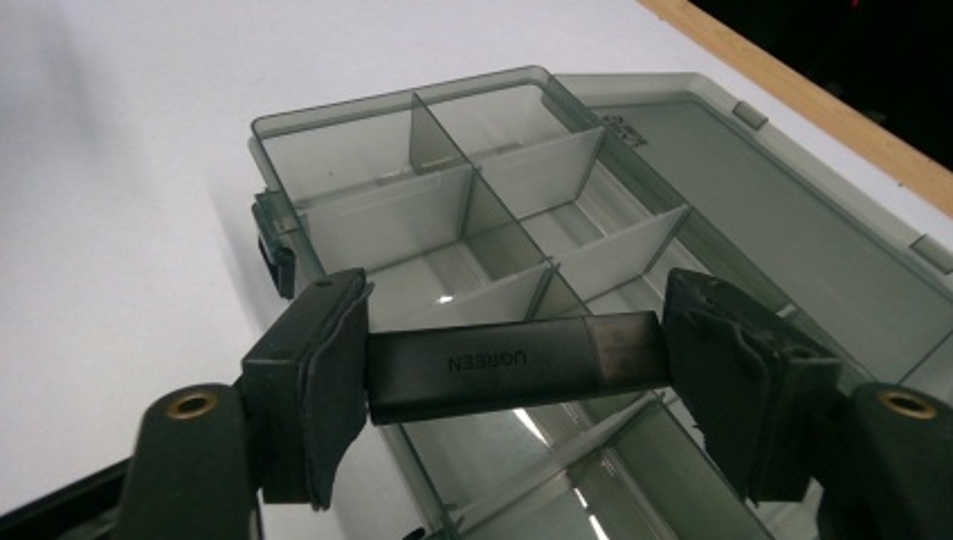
What's the span of the dark adapter stick along its longest direction (cm)? Answer in a sentence. That's around 5.3 cm.
Hey, how wide's the dark adapter stick (cm)? Tell me briefly. Somewhere near 1.4 cm.
